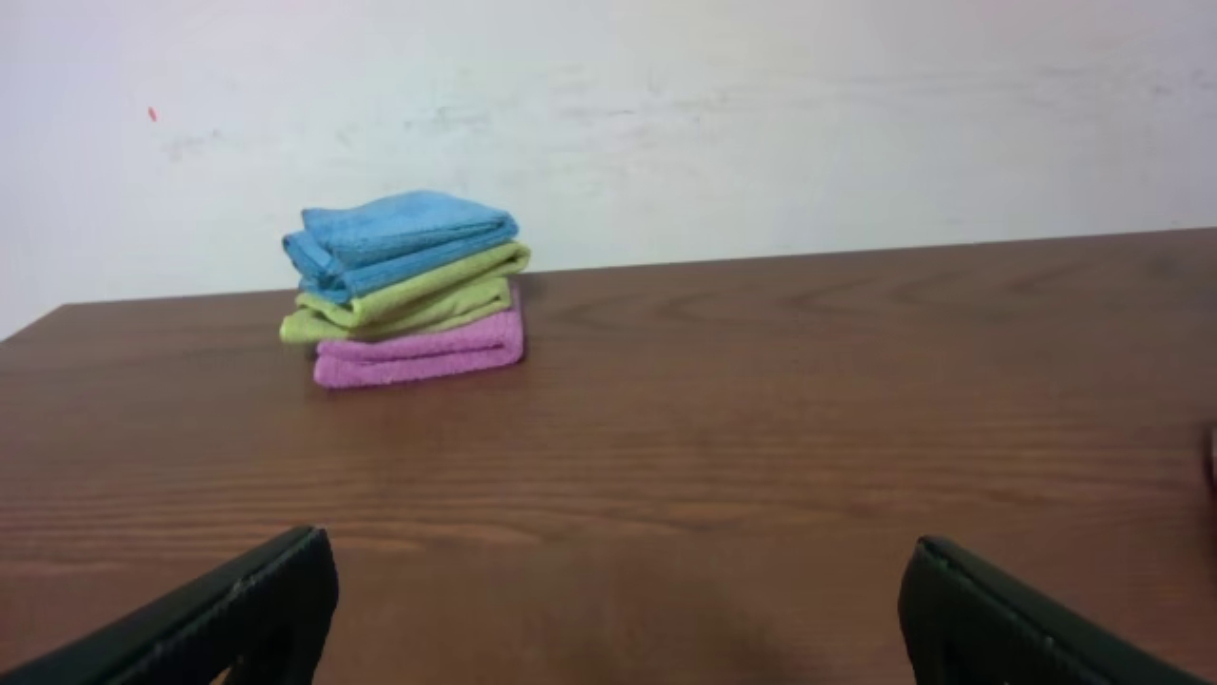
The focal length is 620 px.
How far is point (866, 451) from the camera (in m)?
0.366
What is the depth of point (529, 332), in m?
0.526
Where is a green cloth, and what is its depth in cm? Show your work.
Pixel: (459, 293)
Endpoints: (280, 334), (505, 279)
Size in pixels = sqrt((505 - 280)^2 + (334 - 279)^2) = 232 px
Real size: about 17.9 cm
Distance = focal length * real size / size in pixels = 620 * 17.9 / 232 = 47.8 cm
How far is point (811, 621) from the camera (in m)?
0.273
